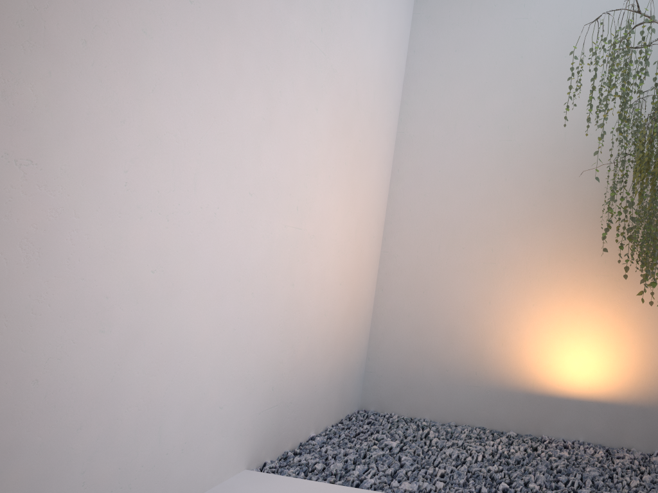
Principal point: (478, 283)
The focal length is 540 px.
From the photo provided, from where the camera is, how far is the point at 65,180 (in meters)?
1.39

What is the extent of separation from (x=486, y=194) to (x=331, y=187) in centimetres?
123

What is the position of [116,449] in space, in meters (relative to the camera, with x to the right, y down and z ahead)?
(-1.12, 0.51, 1.67)

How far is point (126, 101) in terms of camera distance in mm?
1541

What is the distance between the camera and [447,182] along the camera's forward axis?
388 cm

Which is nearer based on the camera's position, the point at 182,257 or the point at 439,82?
the point at 182,257

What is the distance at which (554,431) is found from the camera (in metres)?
3.73

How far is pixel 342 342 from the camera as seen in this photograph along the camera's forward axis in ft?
11.2

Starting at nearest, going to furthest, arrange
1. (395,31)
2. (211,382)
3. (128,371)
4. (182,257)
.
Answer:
1. (128,371)
2. (182,257)
3. (211,382)
4. (395,31)

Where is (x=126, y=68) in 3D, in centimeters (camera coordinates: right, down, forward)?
(-101, -61, 153)

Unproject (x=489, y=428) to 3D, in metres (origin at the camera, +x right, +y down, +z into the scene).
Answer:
(0.08, 1.02, 3.79)

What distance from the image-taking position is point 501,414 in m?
3.78

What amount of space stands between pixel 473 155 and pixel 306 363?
6.09 feet

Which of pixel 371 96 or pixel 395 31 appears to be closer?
pixel 371 96

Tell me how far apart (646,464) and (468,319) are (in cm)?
151

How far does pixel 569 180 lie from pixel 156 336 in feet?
9.00

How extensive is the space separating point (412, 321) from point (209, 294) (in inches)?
76.5

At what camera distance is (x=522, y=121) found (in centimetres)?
382

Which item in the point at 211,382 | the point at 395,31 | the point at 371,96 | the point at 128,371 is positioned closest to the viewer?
the point at 128,371

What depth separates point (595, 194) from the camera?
147 inches

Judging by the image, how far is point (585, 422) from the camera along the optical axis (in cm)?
370

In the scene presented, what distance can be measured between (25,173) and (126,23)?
0.52m

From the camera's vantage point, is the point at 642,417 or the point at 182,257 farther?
the point at 642,417
